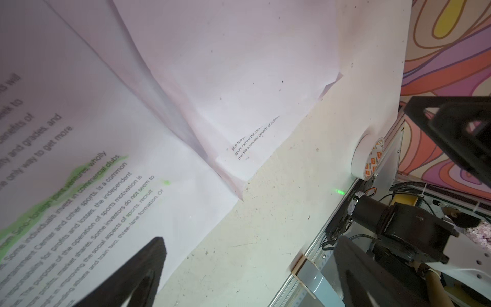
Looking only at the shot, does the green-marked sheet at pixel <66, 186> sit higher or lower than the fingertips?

higher

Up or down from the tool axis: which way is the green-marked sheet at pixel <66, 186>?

up

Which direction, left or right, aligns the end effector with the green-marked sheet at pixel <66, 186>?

left

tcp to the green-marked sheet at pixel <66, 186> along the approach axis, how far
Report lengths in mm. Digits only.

19

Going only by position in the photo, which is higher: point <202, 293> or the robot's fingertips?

the robot's fingertips

